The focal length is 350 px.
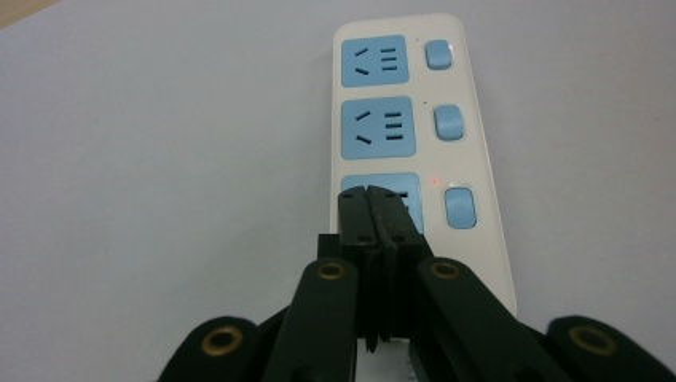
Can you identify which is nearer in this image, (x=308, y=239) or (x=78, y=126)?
(x=308, y=239)

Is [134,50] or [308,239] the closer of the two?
[308,239]

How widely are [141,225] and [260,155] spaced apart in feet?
0.254

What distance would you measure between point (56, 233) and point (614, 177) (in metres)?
0.303

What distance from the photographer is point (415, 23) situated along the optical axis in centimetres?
19.0

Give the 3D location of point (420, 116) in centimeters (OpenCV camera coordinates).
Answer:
(3.9, -3.5, 16.4)

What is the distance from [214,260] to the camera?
0.589ft

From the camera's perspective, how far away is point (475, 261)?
0.442 feet

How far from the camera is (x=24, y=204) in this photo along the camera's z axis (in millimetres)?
210

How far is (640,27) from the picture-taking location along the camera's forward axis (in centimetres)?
20.6

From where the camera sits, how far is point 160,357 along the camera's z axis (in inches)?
6.41

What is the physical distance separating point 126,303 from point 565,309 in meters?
0.209

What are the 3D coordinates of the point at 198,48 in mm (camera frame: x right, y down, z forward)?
(-100, -103, 247)

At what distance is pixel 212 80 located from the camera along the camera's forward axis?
232mm

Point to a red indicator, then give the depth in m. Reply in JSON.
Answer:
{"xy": [434, 180], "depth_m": 0.150}

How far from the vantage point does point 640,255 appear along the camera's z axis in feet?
0.507

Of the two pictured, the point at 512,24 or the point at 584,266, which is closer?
the point at 584,266

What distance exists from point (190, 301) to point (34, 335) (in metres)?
0.083
